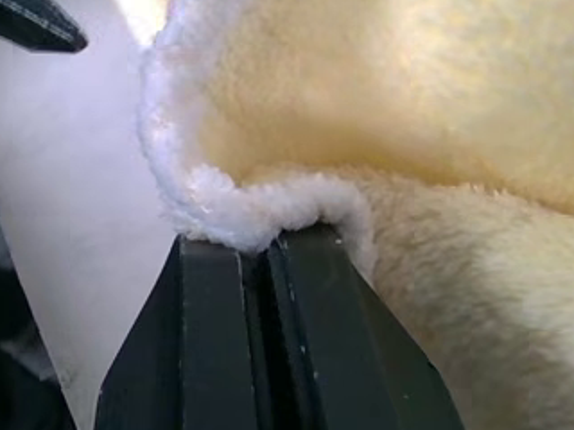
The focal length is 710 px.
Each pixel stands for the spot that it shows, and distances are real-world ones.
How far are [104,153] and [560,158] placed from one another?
0.169 m

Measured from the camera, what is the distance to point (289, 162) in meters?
0.088

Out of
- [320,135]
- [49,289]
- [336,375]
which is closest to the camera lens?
[336,375]

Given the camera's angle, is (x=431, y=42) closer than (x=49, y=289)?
Yes

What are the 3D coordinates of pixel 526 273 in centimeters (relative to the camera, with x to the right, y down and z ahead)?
(2.7, 0.7, 8.6)

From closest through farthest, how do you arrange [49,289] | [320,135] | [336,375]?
1. [336,375]
2. [320,135]
3. [49,289]

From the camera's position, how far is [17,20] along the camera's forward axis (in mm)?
137

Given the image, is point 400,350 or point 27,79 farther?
point 27,79

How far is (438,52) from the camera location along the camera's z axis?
9.5 cm

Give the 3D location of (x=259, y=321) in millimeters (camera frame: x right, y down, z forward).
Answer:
(-3, 11, 75)

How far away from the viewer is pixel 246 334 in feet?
0.226

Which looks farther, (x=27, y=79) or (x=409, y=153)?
(x=27, y=79)

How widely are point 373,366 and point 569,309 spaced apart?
2.8 centimetres

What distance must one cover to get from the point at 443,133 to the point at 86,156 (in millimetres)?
166

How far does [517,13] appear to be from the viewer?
0.092 m

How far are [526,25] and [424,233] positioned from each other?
0.029 metres

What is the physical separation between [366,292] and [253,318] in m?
0.012

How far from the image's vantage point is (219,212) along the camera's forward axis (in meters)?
0.078

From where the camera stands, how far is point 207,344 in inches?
2.64

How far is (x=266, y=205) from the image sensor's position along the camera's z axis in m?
0.079

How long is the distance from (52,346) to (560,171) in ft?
0.536

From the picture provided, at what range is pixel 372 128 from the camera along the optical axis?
0.309ft

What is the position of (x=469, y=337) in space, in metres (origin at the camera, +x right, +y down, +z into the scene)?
(0.021, 0.014, 0.086)
